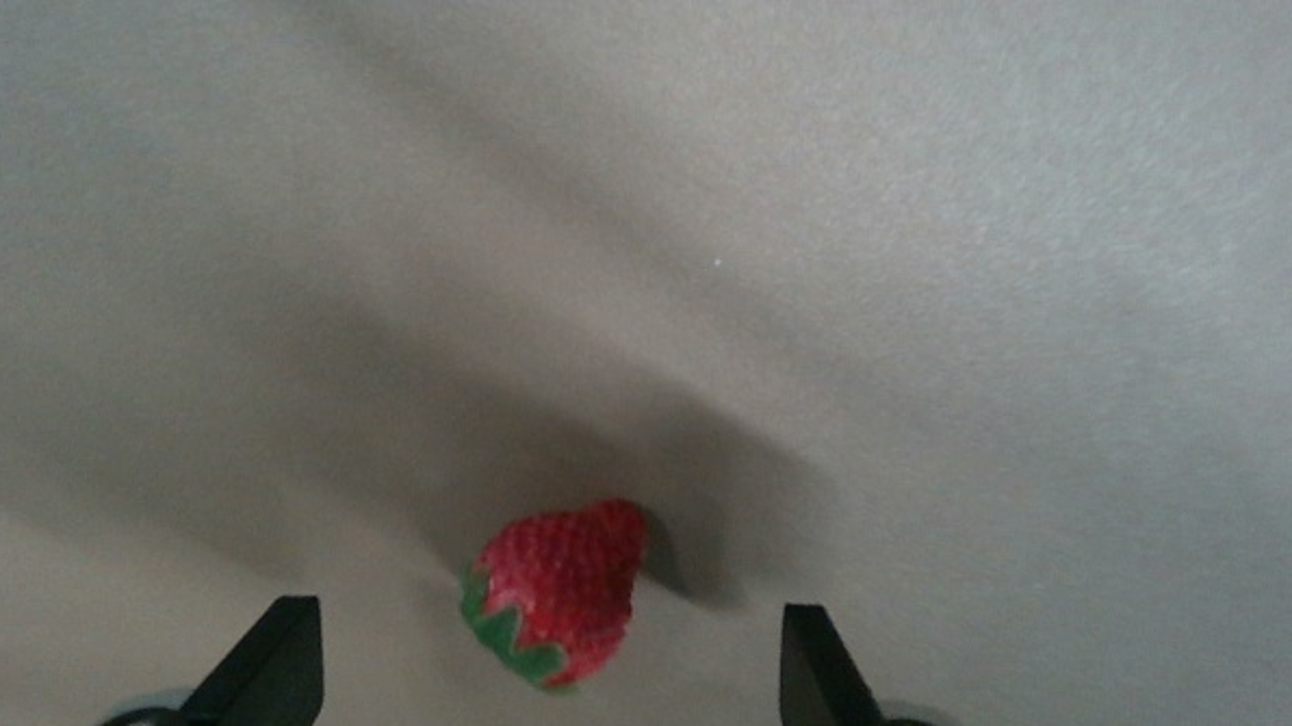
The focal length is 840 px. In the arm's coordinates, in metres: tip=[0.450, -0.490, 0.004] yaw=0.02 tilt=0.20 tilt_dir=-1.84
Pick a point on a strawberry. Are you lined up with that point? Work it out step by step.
Strawberry: at (547, 588)
Going straight down, the gripper lands at: (552, 656)
Gap right in the image ~ 0.001 m
Gap up in the image ~ 0.022 m
Image right, in the arm's axes = (cos(yaw), sin(yaw)) = (cos(0.02), sin(0.02)) = (1.000, 0.020)
Image up, in the arm's axes = (-sin(yaw), cos(yaw)) = (-0.020, 1.000)
Move = gap right * image right + gap up * image up = 0.001 * (1.000, 0.020) + 0.022 * (-0.020, 1.000) = (0.001, 0.022) m
Goal = tip + move = (0.450, -0.490) + (0.001, 0.022) = (0.451, -0.468) m
Length of the move = sqrt(0.001**2 + 0.022**2) = 0.022 m
Lined up (within 0.02 m)? 0.022 >= 0.02, so no
